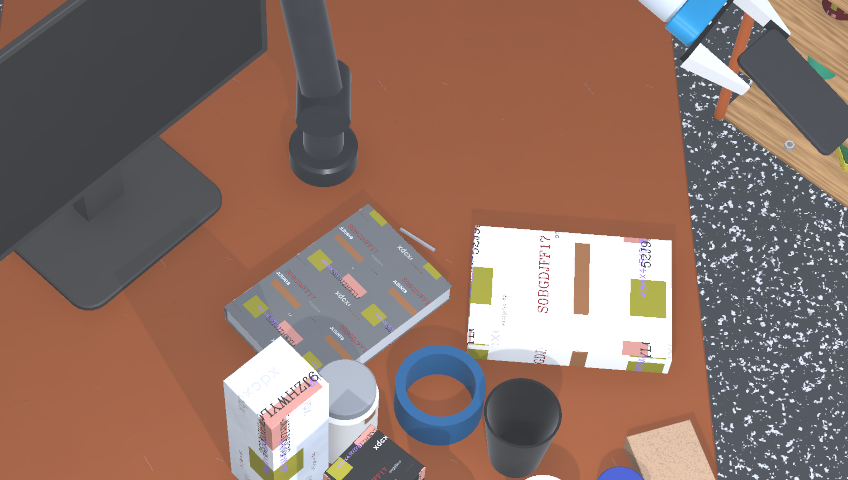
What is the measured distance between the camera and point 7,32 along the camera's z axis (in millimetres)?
2339

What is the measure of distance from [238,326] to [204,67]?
0.293 m

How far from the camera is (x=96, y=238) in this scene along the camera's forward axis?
2.180 m

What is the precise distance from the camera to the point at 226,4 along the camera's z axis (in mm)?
2100

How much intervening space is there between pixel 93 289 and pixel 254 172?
0.790 ft

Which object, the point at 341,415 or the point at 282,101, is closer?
the point at 341,415

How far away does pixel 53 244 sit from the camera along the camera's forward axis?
2.173 metres

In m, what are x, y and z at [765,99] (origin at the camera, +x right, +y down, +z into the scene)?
(0.616, -0.253, 3.463)

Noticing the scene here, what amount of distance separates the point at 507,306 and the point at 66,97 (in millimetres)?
535

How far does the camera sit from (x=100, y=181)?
2.133 m

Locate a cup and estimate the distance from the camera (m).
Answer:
[520,424], 2.072 m

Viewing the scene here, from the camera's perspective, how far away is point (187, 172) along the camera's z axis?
2.233 m

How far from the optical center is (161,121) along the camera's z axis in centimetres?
215.2

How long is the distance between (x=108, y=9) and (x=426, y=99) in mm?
508

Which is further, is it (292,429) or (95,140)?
(95,140)

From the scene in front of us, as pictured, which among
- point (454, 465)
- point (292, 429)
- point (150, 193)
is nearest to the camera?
point (292, 429)

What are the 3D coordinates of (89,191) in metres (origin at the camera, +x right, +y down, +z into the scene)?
(-0.374, -0.054, 2.148)

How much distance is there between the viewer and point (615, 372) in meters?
2.131
